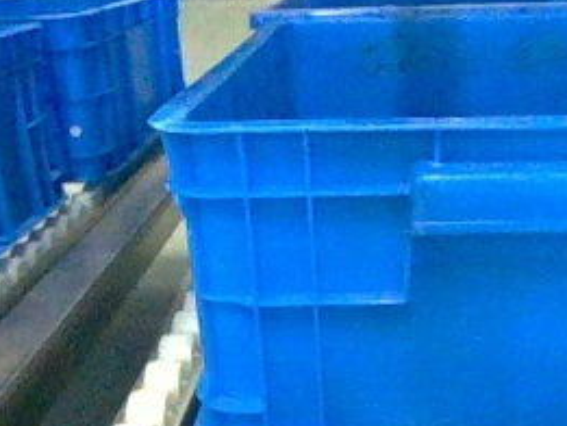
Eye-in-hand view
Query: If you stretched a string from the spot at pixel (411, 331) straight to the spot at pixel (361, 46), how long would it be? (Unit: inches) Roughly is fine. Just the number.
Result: 17
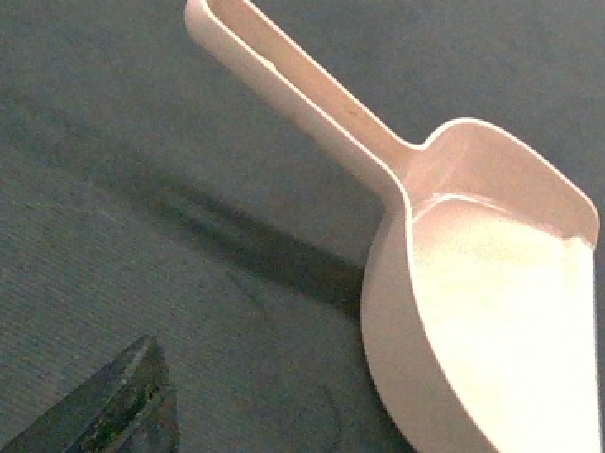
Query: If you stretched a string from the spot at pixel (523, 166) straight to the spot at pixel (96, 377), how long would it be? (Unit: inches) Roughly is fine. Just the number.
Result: 14
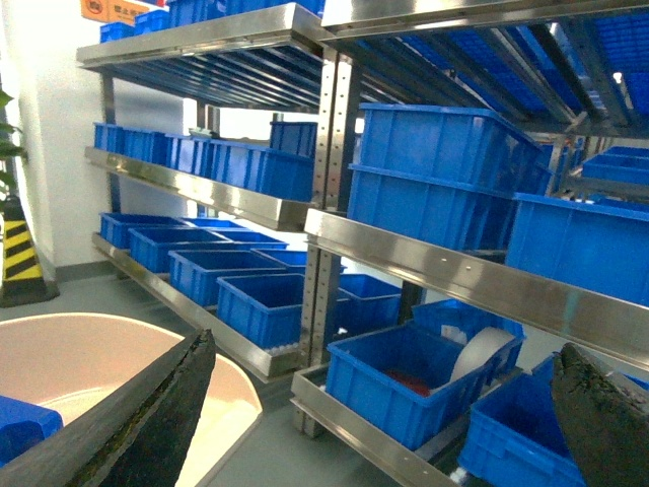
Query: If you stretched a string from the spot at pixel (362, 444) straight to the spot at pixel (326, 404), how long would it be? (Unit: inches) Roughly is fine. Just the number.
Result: 7
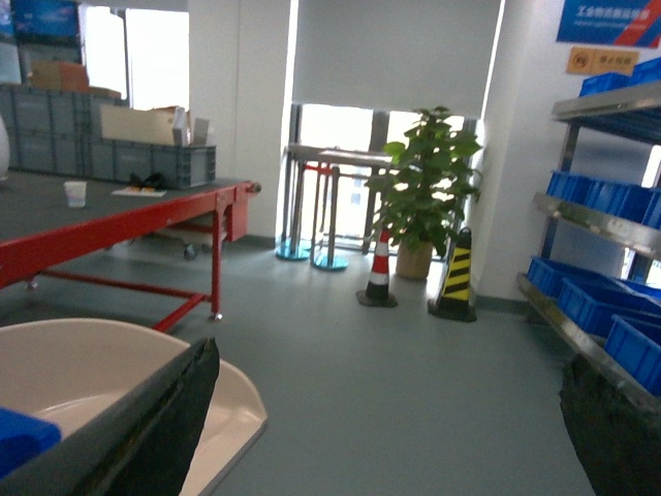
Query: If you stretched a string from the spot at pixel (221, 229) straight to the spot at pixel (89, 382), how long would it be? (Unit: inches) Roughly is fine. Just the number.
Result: 91
